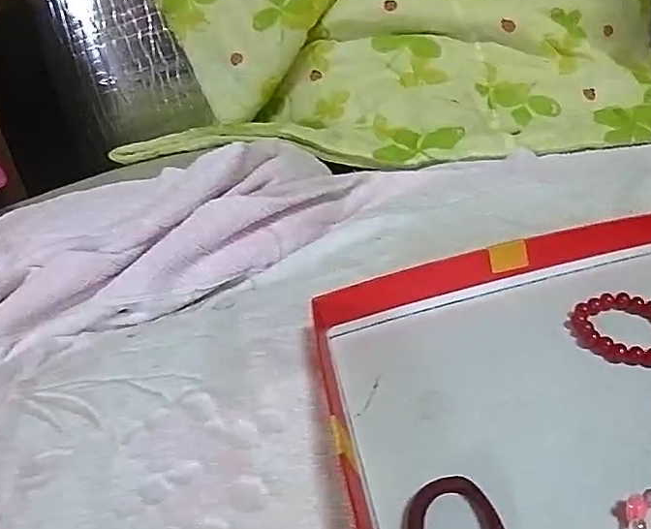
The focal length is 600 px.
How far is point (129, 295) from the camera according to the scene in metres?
0.512

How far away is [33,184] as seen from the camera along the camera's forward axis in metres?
0.880

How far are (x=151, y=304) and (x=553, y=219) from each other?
0.349 meters

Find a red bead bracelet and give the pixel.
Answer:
[627, 327]

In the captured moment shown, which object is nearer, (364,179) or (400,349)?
(400,349)

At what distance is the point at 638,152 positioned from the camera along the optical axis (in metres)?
0.579

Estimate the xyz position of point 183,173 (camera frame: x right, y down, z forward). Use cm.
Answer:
(-13.6, -9.1, 56.3)

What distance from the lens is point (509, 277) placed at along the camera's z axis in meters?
0.365

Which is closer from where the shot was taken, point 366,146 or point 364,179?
point 364,179

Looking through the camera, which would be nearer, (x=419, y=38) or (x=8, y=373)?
(x=8, y=373)

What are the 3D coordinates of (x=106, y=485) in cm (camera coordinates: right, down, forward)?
(-12.4, 11.7, 29.7)

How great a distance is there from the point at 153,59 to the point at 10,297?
549mm

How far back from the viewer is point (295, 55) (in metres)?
0.836

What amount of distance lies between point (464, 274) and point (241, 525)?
202 mm

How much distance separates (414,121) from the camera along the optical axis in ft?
2.371

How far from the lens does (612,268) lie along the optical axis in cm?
35.5

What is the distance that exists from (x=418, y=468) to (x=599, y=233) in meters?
0.210

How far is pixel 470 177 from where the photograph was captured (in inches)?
23.08
